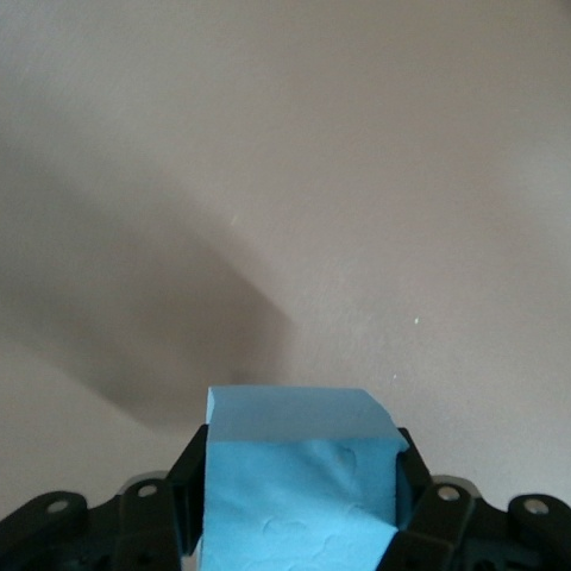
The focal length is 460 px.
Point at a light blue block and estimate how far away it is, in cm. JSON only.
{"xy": [301, 460], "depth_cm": 12.2}
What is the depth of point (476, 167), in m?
0.24
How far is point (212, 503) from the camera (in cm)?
11.8
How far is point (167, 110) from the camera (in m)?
0.20
